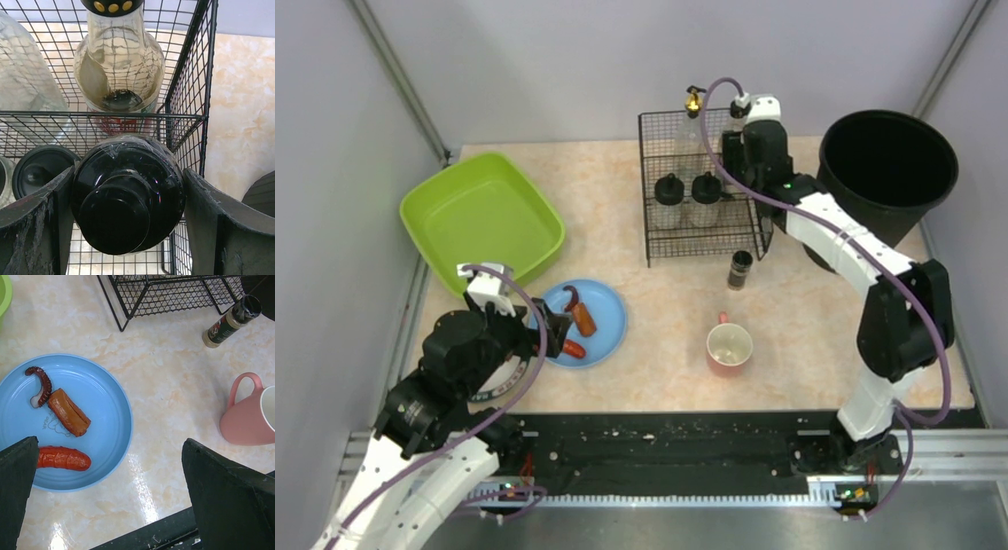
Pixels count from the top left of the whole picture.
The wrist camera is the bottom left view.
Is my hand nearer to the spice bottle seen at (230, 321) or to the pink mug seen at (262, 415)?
the pink mug

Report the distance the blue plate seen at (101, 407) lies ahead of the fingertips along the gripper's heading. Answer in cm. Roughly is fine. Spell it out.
seventeen centimetres

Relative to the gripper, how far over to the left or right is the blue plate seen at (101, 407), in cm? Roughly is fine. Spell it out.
left by one centimetre

